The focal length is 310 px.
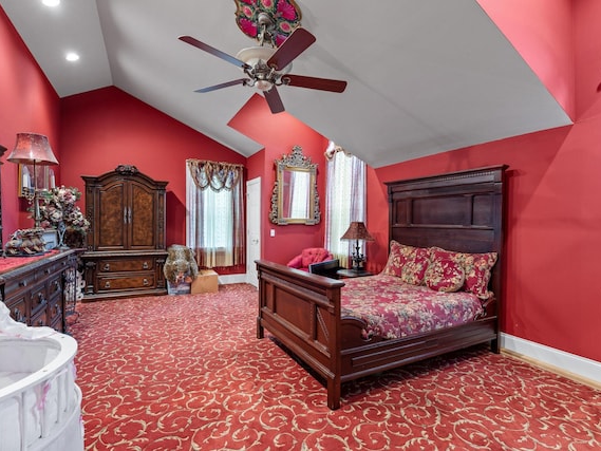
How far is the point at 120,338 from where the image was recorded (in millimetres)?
3476

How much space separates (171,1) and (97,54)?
6.99ft

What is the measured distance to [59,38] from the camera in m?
3.87

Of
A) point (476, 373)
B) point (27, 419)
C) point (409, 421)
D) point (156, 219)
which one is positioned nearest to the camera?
point (27, 419)

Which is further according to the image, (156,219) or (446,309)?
(156,219)

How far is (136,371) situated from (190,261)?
293 centimetres

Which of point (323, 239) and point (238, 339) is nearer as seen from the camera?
point (238, 339)

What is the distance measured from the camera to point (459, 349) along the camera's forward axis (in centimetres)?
299

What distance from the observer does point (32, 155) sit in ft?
8.96

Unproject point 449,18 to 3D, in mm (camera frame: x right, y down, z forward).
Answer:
(1076, -1494, 2224)

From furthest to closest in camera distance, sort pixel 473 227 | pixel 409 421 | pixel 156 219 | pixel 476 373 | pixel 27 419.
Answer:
pixel 156 219, pixel 473 227, pixel 476 373, pixel 409 421, pixel 27 419

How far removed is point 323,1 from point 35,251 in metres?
3.34

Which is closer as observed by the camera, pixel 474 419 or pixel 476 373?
pixel 474 419

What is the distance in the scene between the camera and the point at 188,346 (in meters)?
3.25

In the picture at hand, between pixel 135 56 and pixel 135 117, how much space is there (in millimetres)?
1710

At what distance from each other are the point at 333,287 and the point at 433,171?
2.53m

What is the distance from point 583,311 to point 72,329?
17.5ft

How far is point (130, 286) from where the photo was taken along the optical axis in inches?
206

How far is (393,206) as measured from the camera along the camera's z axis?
444 cm

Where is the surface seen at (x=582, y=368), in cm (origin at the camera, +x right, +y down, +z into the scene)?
(242, 122, 263)

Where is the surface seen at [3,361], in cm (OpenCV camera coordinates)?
(-108, 50, 113)

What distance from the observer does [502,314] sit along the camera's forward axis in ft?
10.5

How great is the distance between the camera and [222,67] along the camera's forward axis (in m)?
3.90
